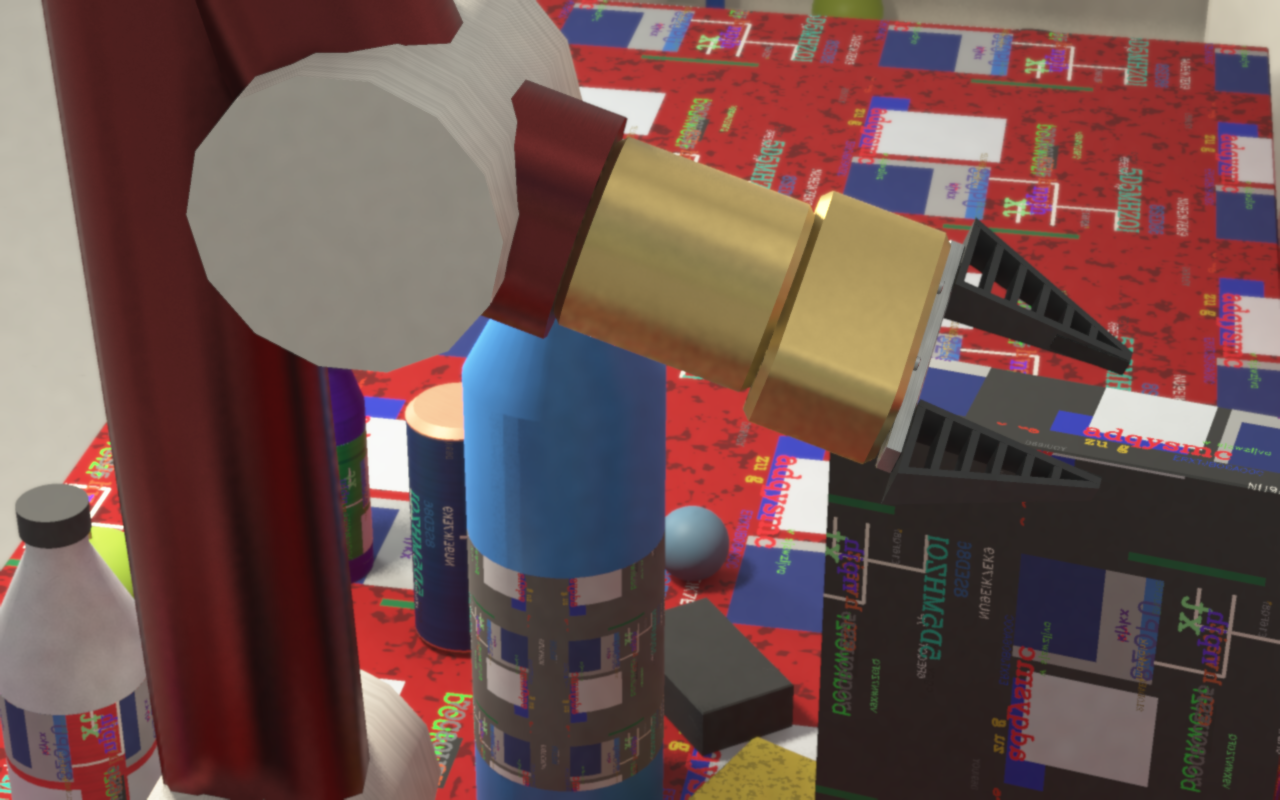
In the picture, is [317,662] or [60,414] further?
[60,414]

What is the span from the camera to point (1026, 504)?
1.00 meters

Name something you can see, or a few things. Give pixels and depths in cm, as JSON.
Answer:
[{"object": "ball", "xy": [695, 543], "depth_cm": 140.3}, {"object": "box", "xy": [719, 681], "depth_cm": 130.4}]

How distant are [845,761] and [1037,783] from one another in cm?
7.9

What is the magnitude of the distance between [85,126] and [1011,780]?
0.45m

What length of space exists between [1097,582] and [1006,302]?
5.68 inches

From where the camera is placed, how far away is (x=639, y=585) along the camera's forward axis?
1.17m

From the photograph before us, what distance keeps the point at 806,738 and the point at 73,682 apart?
0.38m

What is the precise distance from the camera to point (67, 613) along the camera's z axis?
43.44 inches

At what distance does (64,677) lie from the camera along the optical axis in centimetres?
110.6

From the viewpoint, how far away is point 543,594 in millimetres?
1155

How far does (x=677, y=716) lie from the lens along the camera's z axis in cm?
130.9

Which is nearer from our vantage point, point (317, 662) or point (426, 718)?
point (317, 662)

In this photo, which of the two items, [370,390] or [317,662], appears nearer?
[317,662]

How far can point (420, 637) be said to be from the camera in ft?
4.53

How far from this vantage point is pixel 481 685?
1206 mm

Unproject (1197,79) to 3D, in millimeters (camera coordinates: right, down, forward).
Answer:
(421, -242, 2021)

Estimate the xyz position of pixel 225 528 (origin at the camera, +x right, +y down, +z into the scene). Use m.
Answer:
(-0.148, 0.046, 0.959)
